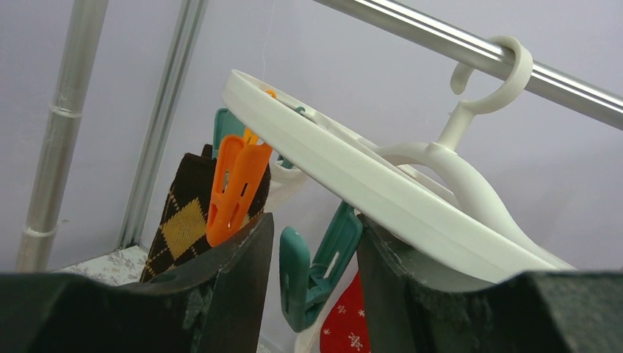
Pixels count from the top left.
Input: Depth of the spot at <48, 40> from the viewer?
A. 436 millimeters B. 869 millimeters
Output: A.
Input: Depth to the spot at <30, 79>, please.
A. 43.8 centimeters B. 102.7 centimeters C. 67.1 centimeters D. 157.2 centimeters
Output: A.
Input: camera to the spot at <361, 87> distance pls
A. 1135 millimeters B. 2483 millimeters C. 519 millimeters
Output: C.
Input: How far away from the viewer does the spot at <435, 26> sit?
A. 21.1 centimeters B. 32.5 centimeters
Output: A.
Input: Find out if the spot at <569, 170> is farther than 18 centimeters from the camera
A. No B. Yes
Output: B.
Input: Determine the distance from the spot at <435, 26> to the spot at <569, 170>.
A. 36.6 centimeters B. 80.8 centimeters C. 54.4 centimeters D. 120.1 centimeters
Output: A.
